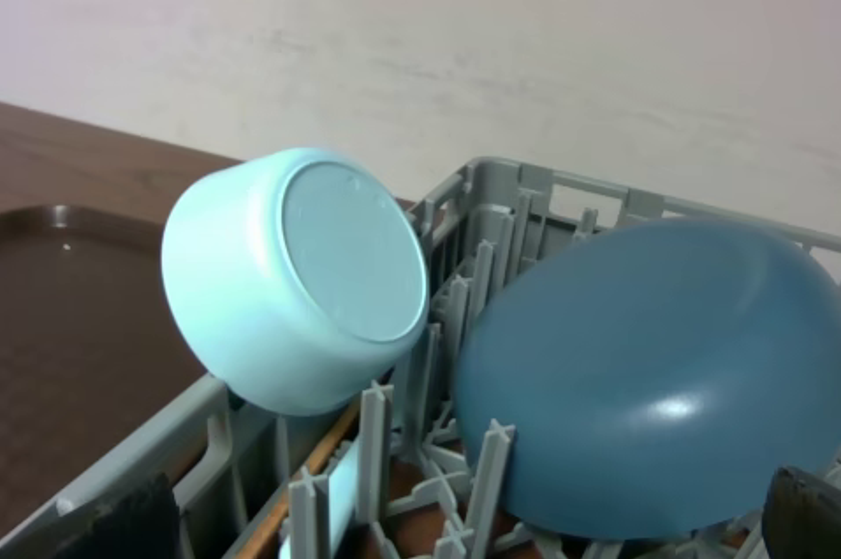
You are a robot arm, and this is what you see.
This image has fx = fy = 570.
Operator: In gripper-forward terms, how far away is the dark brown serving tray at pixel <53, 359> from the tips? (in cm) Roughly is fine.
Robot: 23
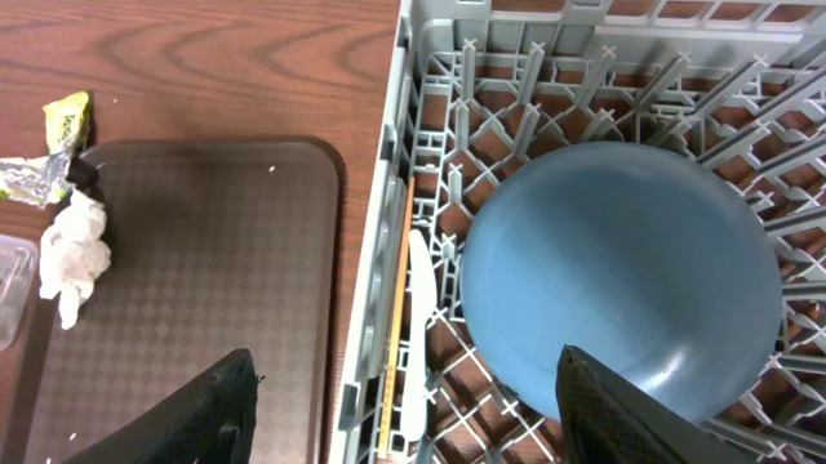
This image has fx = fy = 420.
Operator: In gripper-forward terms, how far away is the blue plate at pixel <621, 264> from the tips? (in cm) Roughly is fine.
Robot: 14
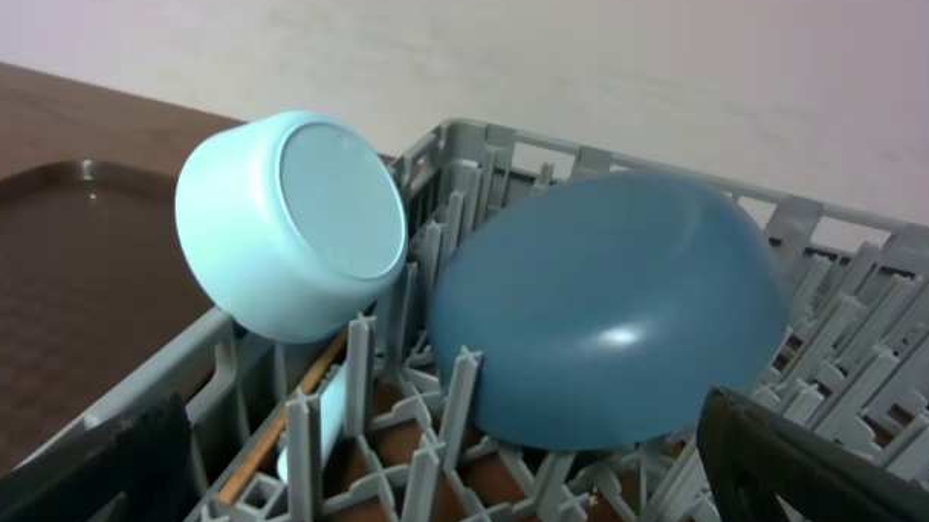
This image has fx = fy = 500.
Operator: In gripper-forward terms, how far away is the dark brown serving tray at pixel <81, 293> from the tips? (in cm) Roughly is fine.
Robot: 23
